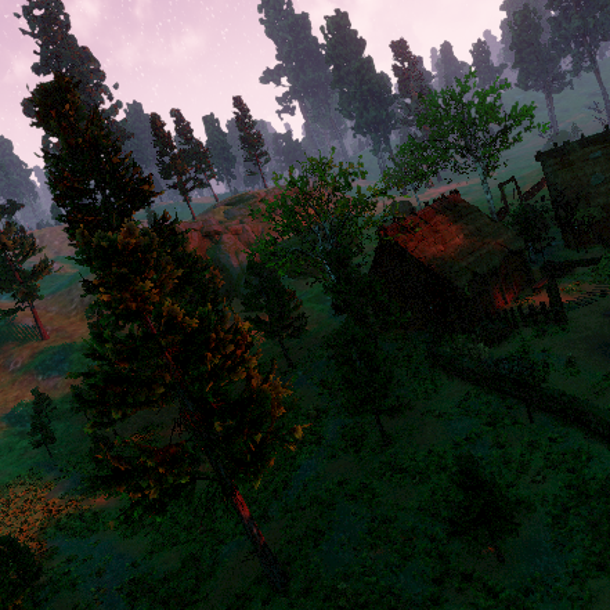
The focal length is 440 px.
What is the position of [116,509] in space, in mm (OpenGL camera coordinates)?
(-11510, -12326, -27845)

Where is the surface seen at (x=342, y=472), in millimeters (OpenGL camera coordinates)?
(1678, -7574, -21171)

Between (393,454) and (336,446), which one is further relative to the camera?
(336,446)

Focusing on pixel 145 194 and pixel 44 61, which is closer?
pixel 145 194

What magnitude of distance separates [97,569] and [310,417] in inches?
506

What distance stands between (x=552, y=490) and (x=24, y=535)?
27932 mm

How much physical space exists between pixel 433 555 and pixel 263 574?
21.3 feet

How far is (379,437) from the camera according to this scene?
73.5ft

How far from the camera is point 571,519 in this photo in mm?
14819

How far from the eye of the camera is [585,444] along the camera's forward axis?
56.9 ft

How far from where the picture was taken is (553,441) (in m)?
18.1

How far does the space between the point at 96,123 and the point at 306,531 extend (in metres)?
23.1

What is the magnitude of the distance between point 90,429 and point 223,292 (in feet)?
142

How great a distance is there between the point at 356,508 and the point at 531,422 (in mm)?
8235

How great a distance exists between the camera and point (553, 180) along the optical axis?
120 ft

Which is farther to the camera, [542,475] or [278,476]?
[278,476]

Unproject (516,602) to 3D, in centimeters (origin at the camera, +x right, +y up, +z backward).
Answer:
(578, -808, -1312)

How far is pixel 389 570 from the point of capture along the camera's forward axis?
616 inches

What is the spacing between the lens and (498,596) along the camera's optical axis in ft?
43.9

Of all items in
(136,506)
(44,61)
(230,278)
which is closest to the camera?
(136,506)

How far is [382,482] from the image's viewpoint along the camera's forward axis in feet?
63.6

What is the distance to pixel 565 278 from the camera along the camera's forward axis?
31382 millimetres

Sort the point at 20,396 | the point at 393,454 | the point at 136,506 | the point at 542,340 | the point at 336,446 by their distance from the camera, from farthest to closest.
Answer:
the point at 20,396, the point at 542,340, the point at 336,446, the point at 393,454, the point at 136,506
